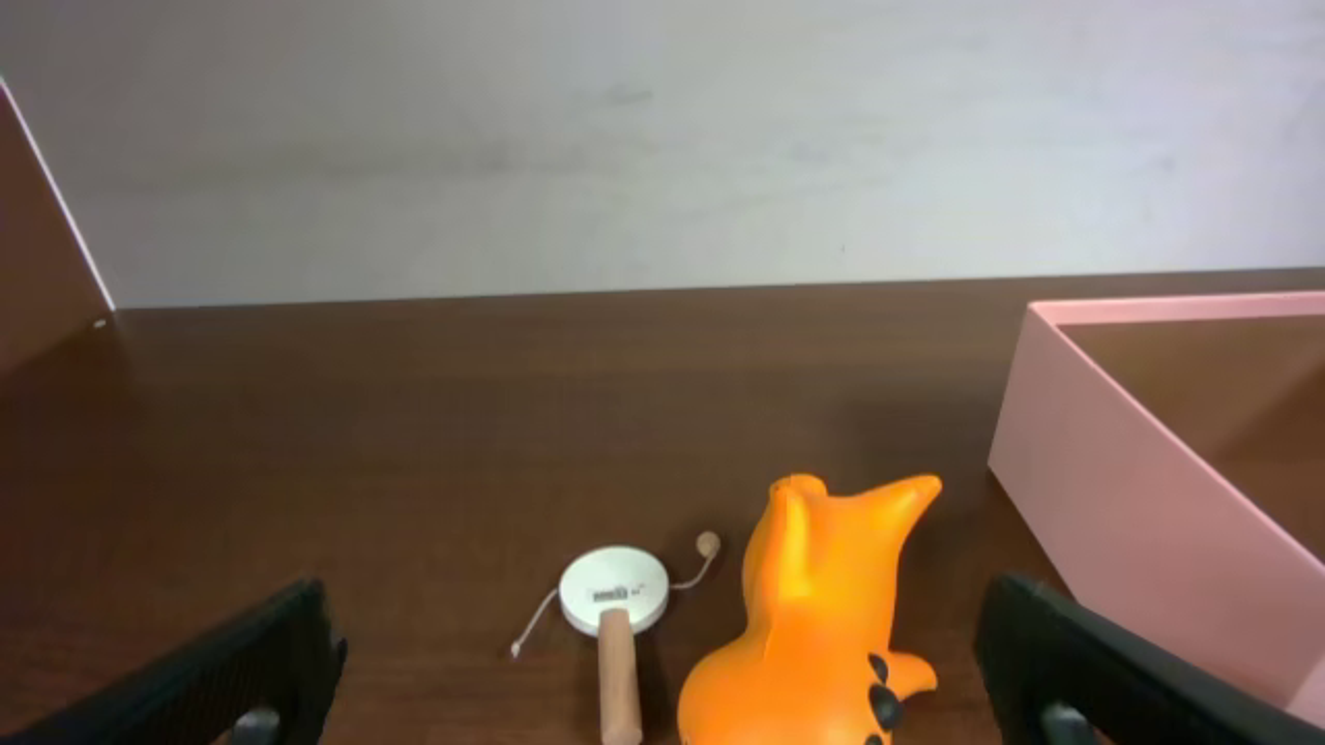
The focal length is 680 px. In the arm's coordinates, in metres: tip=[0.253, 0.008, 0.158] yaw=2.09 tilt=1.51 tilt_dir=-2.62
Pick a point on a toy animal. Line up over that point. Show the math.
Toy animal: at (816, 601)
Spot straight below the gripper: below the image
Error right in the image ~ 0.049 m
Error up in the image ~ 0.098 m
Image right, in the arm's axes = (cos(yaw), sin(yaw)) = (cos(2.09), sin(2.09)) = (-0.496, 0.868)
Image up, in the arm's axes = (-sin(yaw), cos(yaw)) = (-0.868, -0.496)
Move = error right * image right + error up * image up = 0.049 * (-0.496, 0.868) + 0.098 * (-0.868, -0.496) = (-0.109, -0.006) m
New position = tip + move = (0.253, 0.008) + (-0.109, -0.006) = (0.144, 0.002) m
Length of the move = sqrt((-0.109)**2 + (-0.006)**2) = 0.109 m
Lined up before moving (within 0.02 m)? 0.109 >= 0.02, so no
